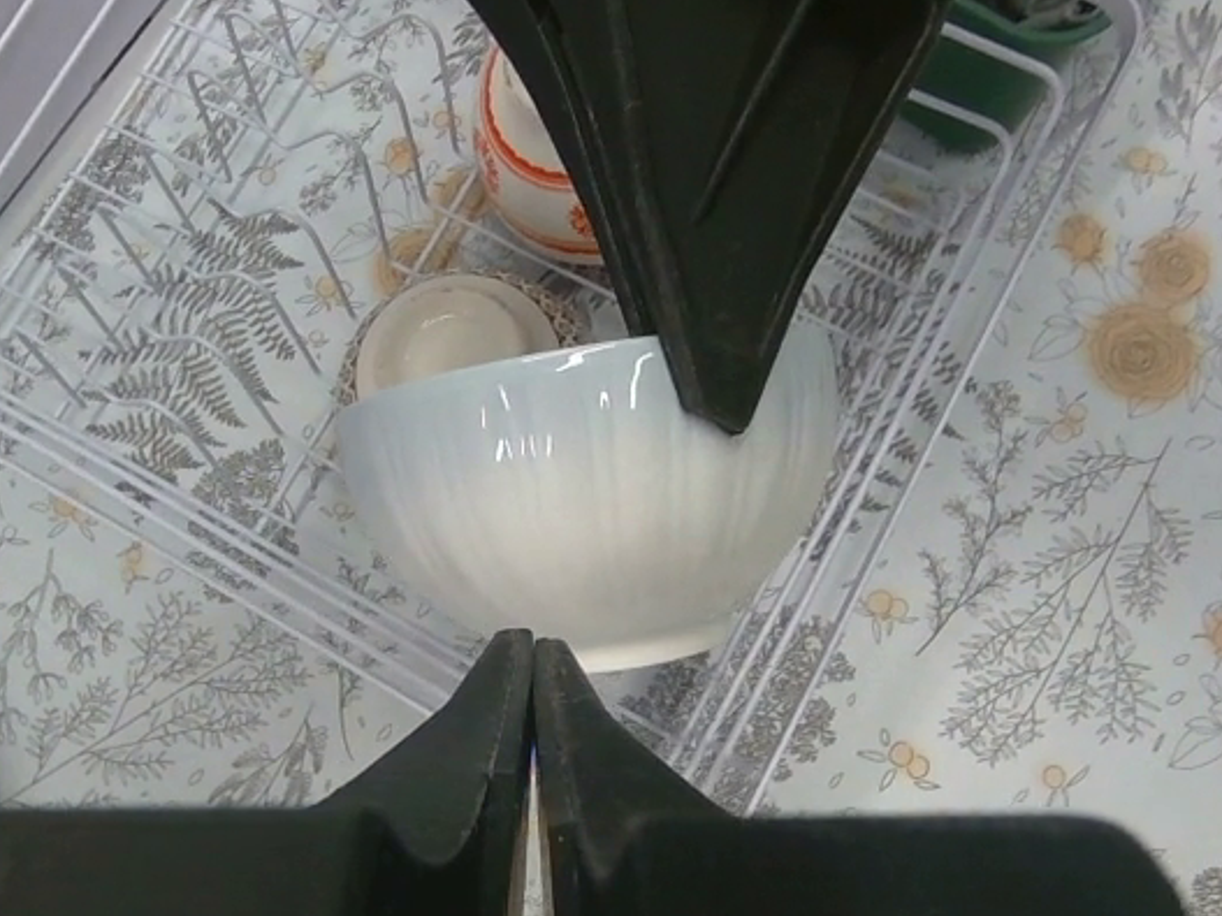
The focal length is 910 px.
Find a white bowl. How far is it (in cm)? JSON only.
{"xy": [546, 492], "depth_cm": 17.0}
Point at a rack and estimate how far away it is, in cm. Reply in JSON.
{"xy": [149, 358], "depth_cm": 42.4}
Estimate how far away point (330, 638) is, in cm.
39.3
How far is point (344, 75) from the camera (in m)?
0.438
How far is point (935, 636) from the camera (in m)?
0.368
